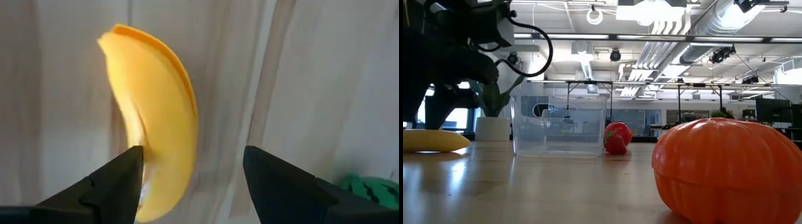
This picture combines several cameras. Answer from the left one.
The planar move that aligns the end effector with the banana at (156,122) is 0.8 inches left and 0.6 inches up.
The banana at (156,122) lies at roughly 4.3 inches from the camera.
